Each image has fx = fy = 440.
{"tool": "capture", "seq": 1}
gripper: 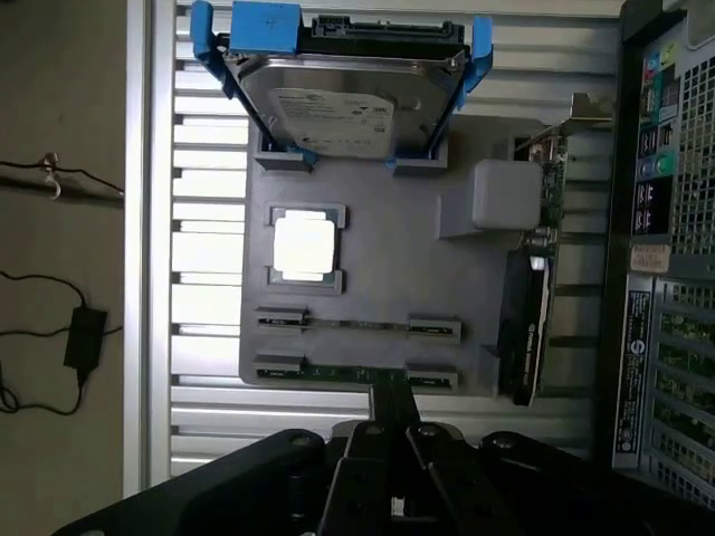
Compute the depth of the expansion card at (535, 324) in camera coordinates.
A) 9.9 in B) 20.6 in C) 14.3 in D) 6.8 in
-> A
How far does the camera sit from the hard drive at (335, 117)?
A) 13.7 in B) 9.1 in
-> B
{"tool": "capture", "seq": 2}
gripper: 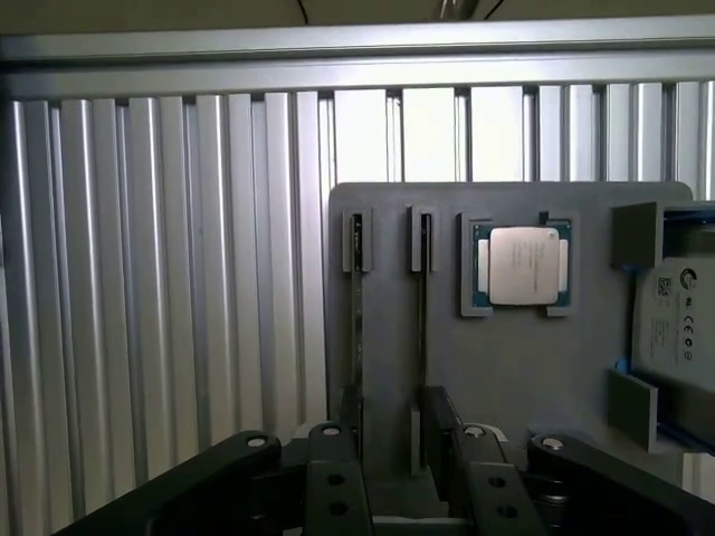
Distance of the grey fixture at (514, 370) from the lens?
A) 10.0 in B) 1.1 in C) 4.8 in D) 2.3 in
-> A
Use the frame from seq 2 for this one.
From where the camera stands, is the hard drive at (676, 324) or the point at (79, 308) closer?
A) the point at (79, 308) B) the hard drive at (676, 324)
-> B
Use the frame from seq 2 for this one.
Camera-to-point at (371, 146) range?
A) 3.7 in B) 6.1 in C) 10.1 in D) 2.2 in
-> C
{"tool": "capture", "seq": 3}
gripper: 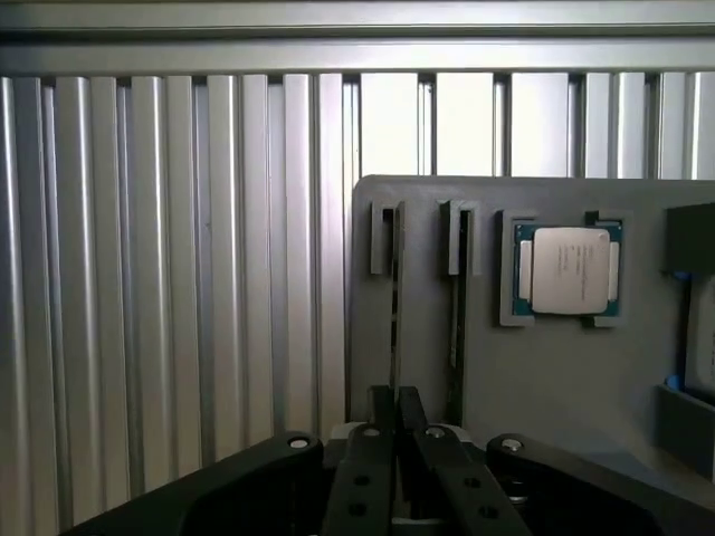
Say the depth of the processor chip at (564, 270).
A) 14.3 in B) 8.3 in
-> B
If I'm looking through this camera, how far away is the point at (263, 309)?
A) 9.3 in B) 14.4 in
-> A
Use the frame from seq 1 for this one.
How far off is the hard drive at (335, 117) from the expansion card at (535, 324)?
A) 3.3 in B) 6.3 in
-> B
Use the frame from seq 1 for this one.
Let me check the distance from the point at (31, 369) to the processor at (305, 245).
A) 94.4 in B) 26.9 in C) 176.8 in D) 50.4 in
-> D
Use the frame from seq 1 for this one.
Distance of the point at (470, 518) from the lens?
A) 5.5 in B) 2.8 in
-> B
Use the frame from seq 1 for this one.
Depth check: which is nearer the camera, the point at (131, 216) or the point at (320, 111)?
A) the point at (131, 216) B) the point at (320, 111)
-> B
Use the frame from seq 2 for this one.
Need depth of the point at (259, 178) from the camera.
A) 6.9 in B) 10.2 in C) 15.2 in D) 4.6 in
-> B
